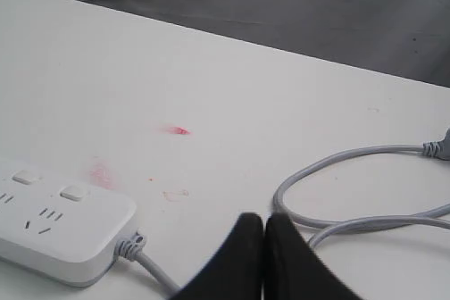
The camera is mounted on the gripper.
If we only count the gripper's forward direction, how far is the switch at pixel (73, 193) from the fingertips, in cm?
19.7
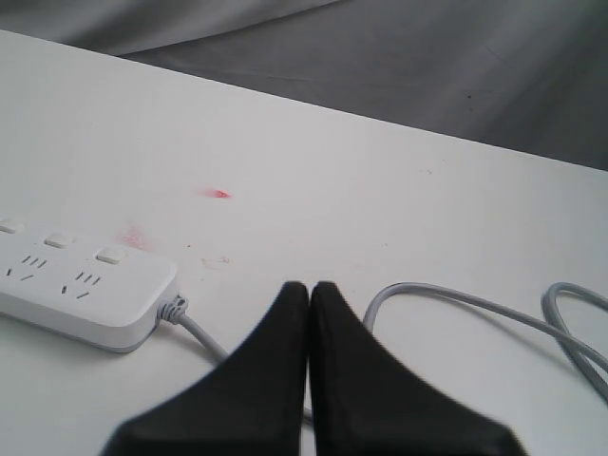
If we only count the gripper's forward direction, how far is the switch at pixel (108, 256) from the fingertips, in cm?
20.2
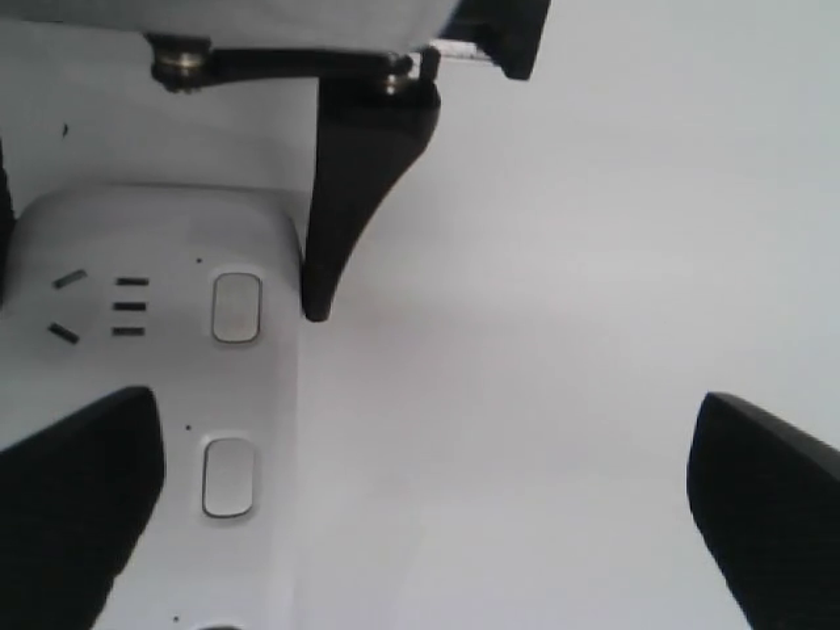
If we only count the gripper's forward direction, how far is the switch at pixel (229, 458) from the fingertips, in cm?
3.3
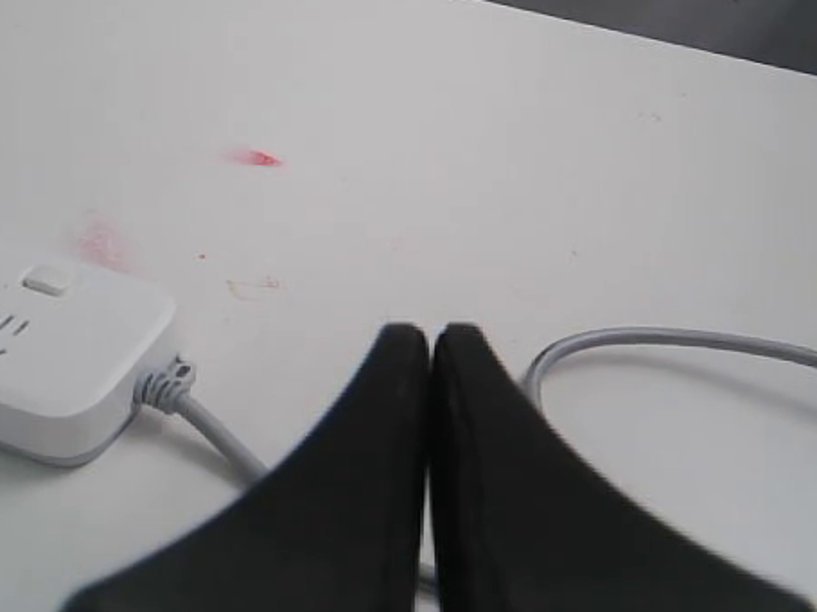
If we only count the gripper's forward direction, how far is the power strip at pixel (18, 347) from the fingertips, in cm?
16.9
